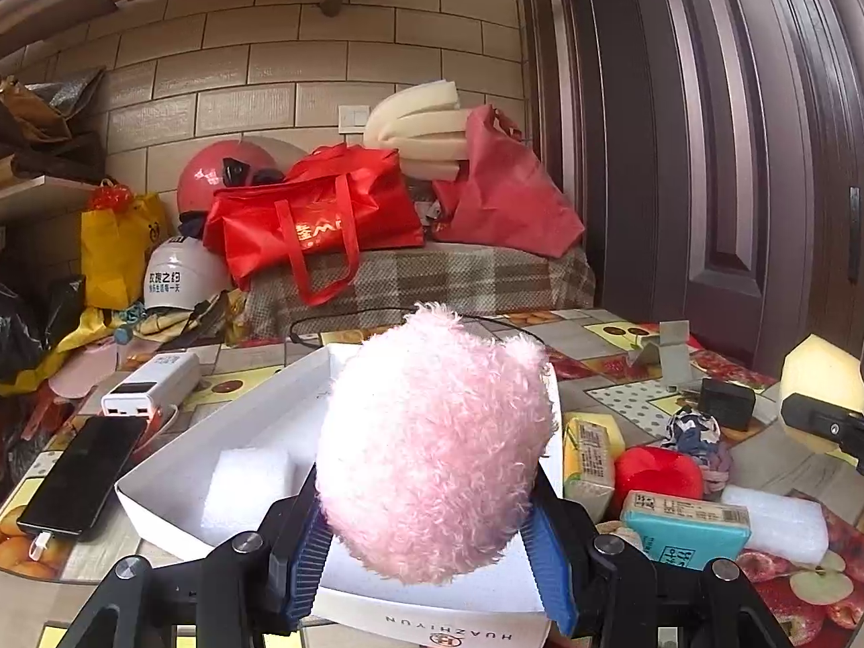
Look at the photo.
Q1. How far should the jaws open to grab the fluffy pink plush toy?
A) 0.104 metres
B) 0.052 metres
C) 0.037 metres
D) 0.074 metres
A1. B

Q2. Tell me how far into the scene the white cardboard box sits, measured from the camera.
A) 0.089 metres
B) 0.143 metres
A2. B

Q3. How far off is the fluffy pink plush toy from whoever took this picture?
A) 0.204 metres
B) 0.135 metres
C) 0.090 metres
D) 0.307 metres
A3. C

